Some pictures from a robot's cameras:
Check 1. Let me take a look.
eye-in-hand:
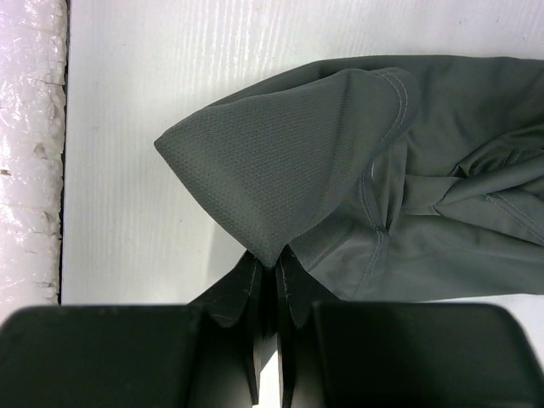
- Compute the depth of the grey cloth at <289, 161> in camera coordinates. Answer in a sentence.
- The distance between the lens and the grey cloth at <289, 161> is 13.2 centimetres.
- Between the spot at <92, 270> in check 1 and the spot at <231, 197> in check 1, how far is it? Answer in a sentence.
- A straight line from the spot at <231, 197> in check 1 to the spot at <92, 270> in check 1 would be 17.3 centimetres long.
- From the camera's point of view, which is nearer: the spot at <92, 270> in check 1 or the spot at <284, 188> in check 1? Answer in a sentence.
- Between the spot at <284, 188> in check 1 and the spot at <92, 270> in check 1, the nearer to the camera turns out to be the spot at <284, 188> in check 1.
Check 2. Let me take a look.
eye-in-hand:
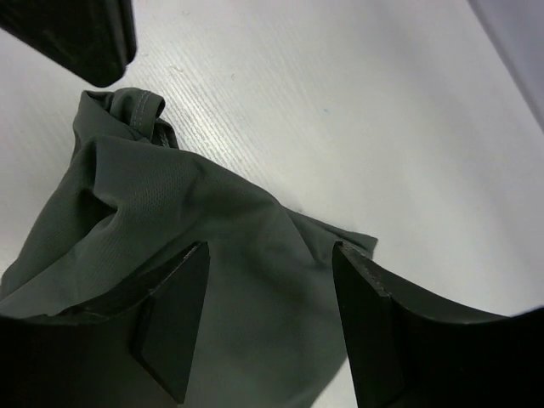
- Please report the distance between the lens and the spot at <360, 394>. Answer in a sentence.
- In this image, the depth of the spot at <360, 394> is roughly 10.1 centimetres.
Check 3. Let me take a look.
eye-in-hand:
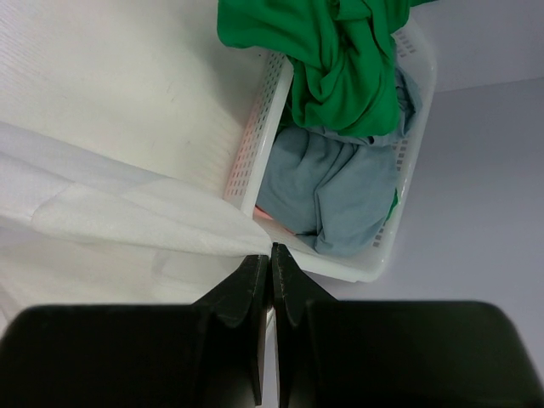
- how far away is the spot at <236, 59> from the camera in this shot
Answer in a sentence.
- The range from the camera to the spot at <236, 59> is 39.9 centimetres.
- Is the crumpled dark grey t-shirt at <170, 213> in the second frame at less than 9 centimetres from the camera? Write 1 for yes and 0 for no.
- 0
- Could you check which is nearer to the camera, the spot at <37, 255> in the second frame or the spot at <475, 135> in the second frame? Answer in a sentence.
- Looking at the spot at <37, 255> in the second frame and the spot at <475, 135> in the second frame, what sits nearer the lens is the spot at <37, 255> in the second frame.
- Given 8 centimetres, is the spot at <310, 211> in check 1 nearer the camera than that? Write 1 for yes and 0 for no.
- 0
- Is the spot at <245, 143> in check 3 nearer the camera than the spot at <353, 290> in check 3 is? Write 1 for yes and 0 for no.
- 1
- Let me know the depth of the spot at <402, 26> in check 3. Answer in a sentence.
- The camera is separated from the spot at <402, 26> in check 3 by 44.0 centimetres.
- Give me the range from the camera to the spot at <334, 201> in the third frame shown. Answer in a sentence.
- Looking through the camera, the spot at <334, 201> in the third frame shown is about 39.0 centimetres away.
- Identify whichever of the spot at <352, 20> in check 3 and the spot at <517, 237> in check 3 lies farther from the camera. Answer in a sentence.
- Seen from the camera, of the spot at <352, 20> in check 3 and the spot at <517, 237> in check 3 the further one is the spot at <517, 237> in check 3.
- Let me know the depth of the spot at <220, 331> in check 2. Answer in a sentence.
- The spot at <220, 331> in check 2 sits 17.9 centimetres from the camera.
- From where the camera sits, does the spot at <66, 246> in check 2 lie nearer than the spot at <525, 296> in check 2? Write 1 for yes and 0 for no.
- 1
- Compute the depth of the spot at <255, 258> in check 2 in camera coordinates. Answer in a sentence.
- The spot at <255, 258> in check 2 appears at a camera distance of 18.3 centimetres.
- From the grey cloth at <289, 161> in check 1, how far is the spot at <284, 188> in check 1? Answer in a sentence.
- A straight line from the grey cloth at <289, 161> in check 1 to the spot at <284, 188> in check 1 would be 1.1 centimetres long.
